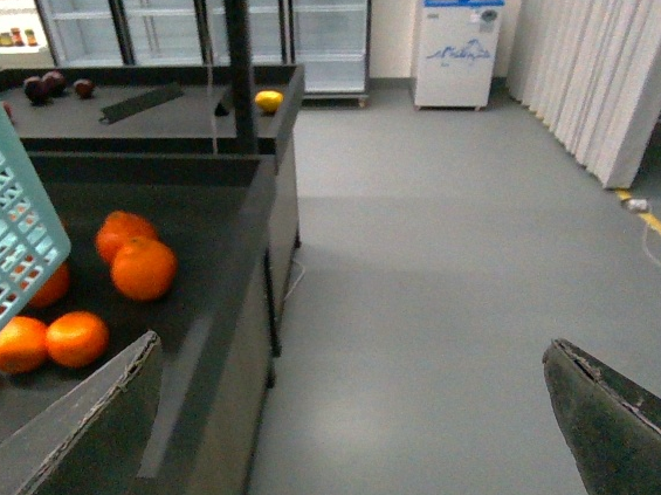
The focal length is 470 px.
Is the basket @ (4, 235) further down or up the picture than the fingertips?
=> up
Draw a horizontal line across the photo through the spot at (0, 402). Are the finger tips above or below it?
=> above
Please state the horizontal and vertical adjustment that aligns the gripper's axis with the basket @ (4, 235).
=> 25.2 centimeters to the left and 10.3 centimeters down
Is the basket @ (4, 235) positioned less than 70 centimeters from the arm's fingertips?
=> yes
